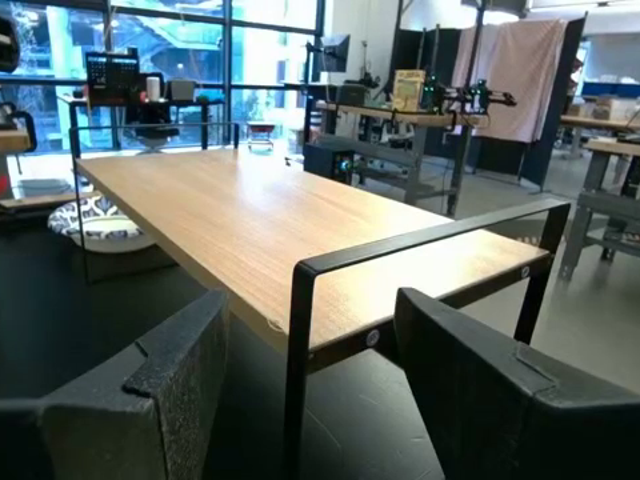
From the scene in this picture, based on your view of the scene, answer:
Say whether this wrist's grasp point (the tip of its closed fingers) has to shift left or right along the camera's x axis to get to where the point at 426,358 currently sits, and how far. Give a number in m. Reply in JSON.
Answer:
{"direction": "right", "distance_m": 0.021}

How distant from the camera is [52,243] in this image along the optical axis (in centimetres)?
64.4

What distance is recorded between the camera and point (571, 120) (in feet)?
12.112

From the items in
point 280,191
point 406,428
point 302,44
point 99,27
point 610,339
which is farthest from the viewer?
point 302,44

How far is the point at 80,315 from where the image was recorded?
46.8 cm

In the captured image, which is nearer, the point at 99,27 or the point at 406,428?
the point at 406,428

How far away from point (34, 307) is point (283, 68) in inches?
166.42

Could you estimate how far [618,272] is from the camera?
277.3 centimetres

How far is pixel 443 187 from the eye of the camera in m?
3.588

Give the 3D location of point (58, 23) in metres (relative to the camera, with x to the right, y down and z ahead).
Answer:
(-2.209, -1.831, 3.425)

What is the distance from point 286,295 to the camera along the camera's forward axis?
0.210 meters

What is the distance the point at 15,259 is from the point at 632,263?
3.400 metres

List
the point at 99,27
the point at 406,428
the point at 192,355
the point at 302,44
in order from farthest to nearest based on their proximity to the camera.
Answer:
the point at 302,44, the point at 99,27, the point at 406,428, the point at 192,355

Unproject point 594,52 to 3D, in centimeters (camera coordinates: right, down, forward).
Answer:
(235.2, -161.8, 392.6)

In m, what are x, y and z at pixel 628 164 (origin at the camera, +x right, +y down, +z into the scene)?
(1.451, -0.356, 2.163)

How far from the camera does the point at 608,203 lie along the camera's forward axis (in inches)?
82.60

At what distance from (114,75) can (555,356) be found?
11.609ft

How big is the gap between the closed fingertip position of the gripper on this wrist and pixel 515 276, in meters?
0.183

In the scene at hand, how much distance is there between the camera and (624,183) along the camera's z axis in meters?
2.177

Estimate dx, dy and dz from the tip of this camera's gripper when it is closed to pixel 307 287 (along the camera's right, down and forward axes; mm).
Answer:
(-5, -2, 42)

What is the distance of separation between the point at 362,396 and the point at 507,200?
365.8 centimetres

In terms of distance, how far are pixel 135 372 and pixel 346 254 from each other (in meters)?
0.105

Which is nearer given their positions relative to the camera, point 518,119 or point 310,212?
point 310,212

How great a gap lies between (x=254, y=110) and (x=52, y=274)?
399.4 centimetres

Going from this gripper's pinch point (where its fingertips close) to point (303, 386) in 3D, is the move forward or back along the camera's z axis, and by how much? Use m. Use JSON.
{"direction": "forward", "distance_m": 0.056}

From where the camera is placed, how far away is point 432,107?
321.9 centimetres

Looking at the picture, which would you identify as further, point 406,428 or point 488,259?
point 406,428
